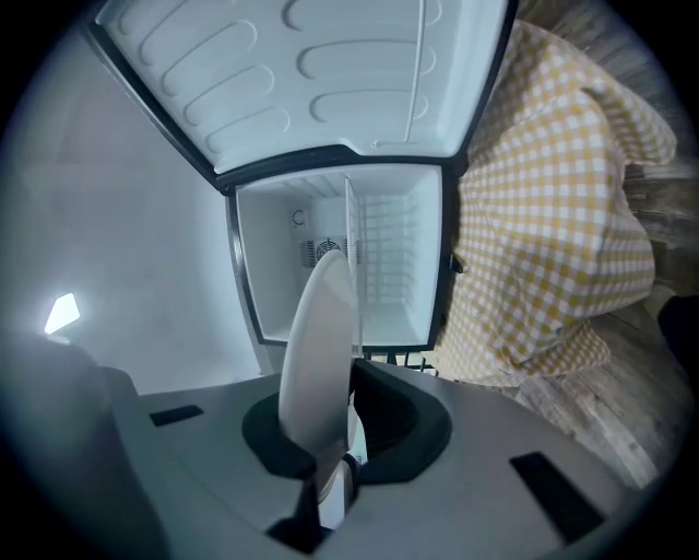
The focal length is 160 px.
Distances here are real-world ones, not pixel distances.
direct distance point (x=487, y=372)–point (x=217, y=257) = 193.2 cm.
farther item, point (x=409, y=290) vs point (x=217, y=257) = Point (x=217, y=257).
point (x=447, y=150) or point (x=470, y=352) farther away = Point (x=470, y=352).
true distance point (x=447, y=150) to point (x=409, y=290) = 39.2 cm.
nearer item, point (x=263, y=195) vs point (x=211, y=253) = Point (x=263, y=195).
